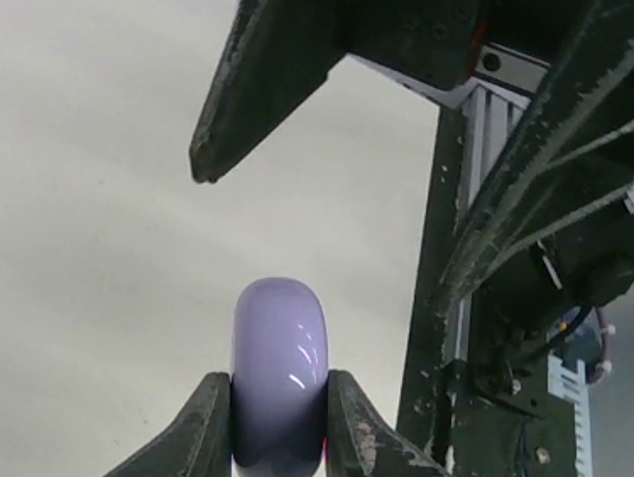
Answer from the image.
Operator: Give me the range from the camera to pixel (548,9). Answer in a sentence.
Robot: The z-distance from the camera to pixel (548,9) is 0.194 meters.
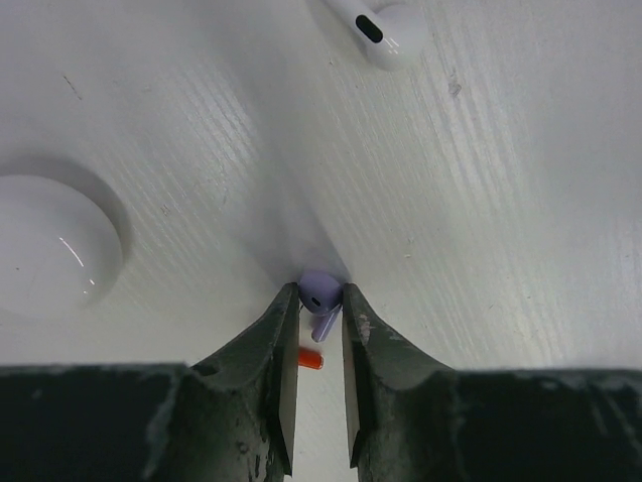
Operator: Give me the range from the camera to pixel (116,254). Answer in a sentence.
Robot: The z-distance from the camera to pixel (116,254) is 0.132 meters.
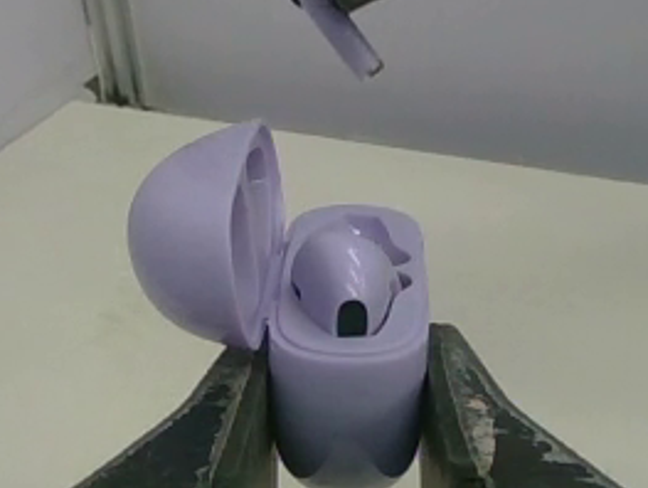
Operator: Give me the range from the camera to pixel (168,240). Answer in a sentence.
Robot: The z-distance from the camera to pixel (168,240) is 0.118 meters.
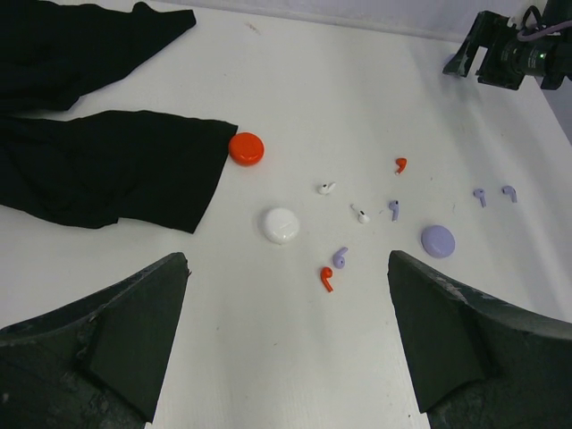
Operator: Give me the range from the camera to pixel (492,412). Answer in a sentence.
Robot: The z-distance from the camera to pixel (492,412) is 0.075 meters.
